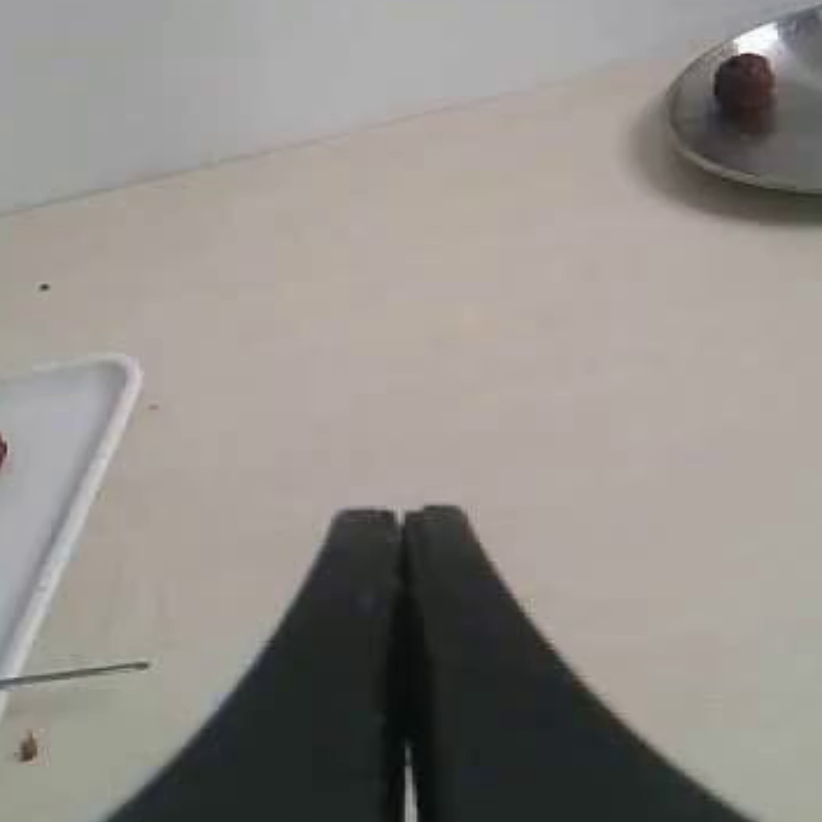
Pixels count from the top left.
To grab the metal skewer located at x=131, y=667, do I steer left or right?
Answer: Left, no doubt.
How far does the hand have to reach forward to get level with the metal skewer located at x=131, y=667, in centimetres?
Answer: Approx. 20.8 centimetres.
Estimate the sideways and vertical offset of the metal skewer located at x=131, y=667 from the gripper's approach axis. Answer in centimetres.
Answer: Move the gripper 8.1 centimetres to the left and 17.8 centimetres down.
